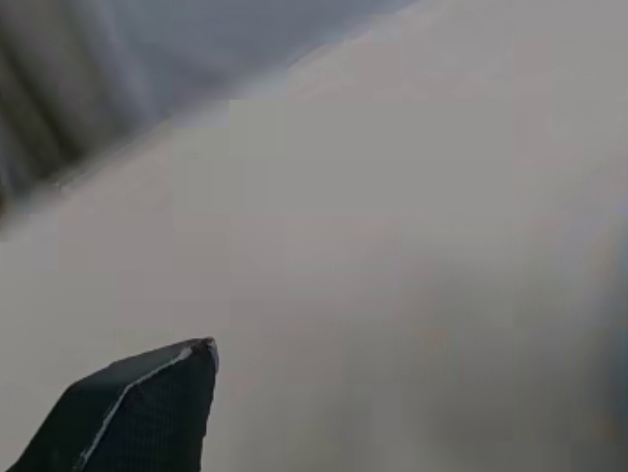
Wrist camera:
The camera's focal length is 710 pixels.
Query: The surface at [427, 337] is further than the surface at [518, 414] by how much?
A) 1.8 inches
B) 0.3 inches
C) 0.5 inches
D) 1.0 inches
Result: D
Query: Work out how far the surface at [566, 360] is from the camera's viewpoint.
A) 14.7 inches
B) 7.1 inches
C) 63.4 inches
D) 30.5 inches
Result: B
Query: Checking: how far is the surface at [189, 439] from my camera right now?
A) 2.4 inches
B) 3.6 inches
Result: B
